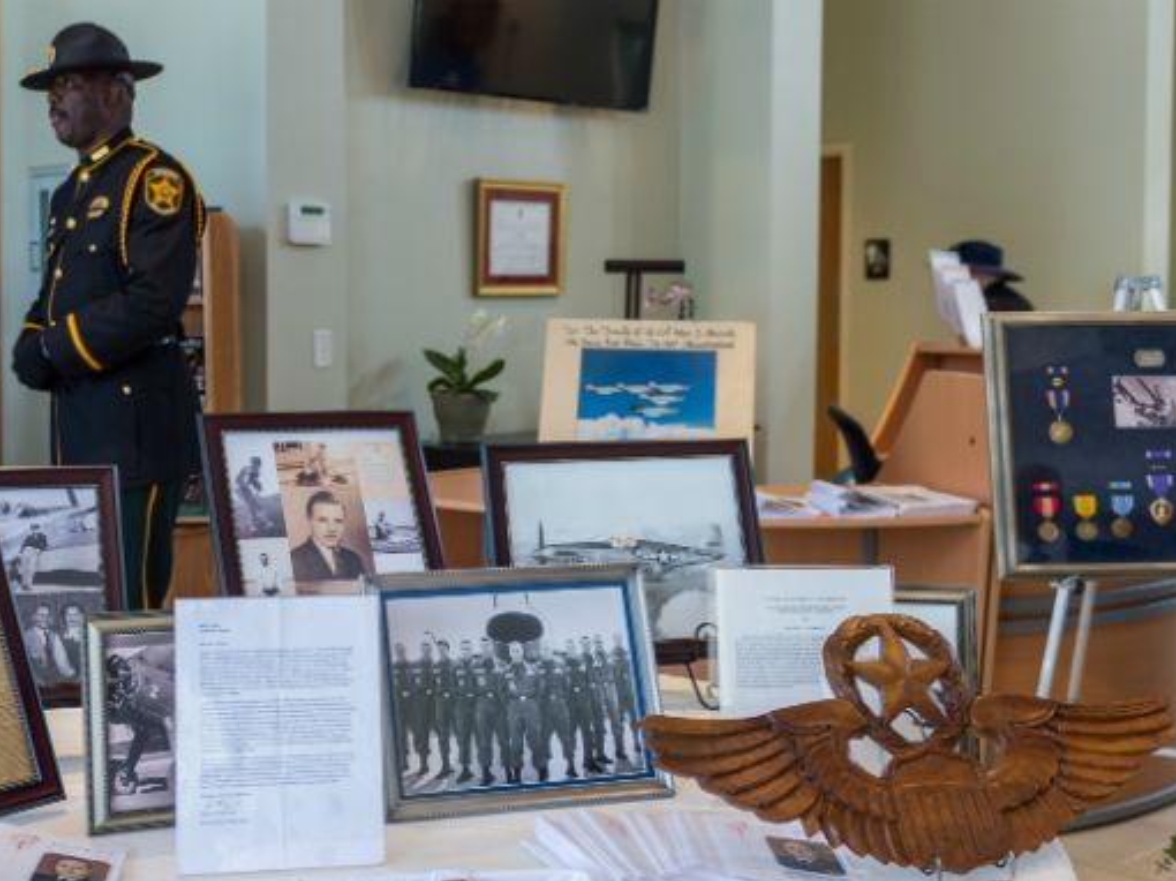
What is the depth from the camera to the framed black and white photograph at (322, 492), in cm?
235.4
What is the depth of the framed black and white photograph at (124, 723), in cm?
181.5
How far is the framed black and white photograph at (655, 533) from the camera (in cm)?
238.1
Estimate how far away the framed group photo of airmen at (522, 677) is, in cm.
189.3
